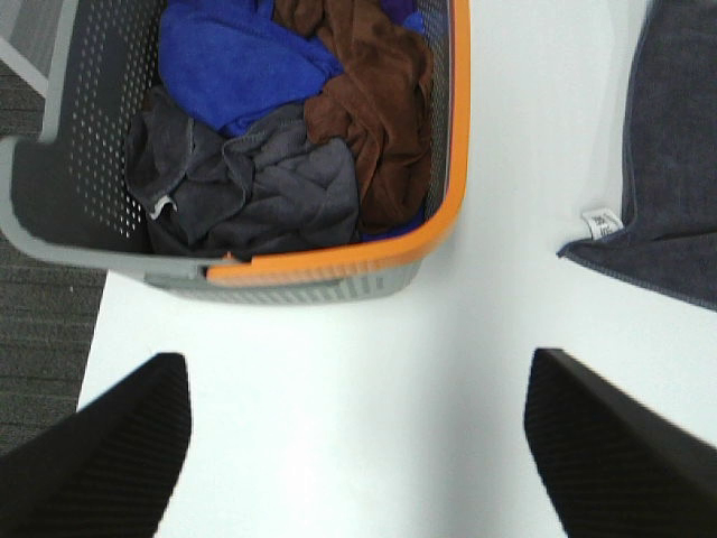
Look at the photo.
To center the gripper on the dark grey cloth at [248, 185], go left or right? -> Left
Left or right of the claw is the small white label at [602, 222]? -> Right
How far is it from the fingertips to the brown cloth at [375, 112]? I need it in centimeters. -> Approx. 34.4cm
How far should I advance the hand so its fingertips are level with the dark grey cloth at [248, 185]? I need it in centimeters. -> Approx. 32.6cm
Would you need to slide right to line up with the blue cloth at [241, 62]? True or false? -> False
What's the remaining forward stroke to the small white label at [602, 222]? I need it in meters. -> Approx. 0.342m
